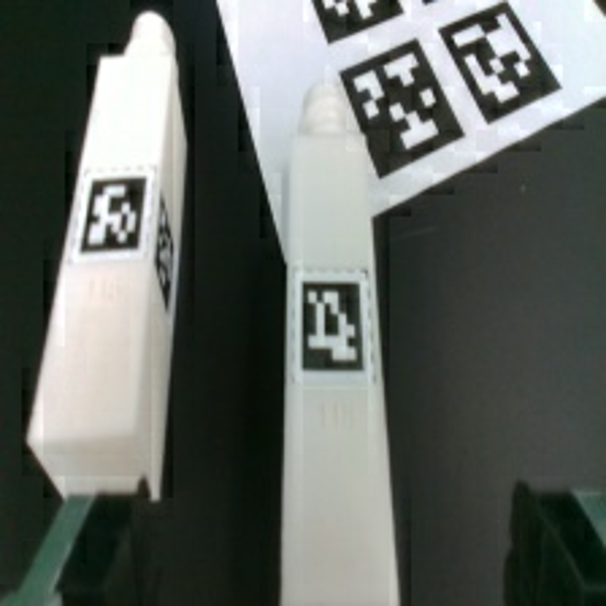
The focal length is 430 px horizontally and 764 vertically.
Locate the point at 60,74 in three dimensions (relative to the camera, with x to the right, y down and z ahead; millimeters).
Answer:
(-131, -67, 228)

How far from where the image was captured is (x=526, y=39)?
9.49 inches

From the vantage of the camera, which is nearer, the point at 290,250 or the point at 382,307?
the point at 290,250

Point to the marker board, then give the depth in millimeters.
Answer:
(434,68), 231 millimeters

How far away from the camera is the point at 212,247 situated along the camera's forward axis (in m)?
0.188

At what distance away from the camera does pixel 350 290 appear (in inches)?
5.64

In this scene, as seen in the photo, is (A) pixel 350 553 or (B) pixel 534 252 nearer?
(A) pixel 350 553

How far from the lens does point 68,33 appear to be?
0.786ft

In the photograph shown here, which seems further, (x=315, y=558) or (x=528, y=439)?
(x=528, y=439)

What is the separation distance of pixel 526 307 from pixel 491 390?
0.099ft

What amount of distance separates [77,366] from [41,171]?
0.101 metres

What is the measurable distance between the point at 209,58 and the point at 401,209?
4.52 inches

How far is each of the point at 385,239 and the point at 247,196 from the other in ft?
0.211

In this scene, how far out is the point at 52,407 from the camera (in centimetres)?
12.7

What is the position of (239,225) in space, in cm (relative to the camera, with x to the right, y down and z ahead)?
(-3.1, -1.8, 19.2)

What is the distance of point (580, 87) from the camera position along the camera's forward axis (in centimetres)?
22.7

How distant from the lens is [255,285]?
18.1 cm

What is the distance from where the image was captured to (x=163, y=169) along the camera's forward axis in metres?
0.166
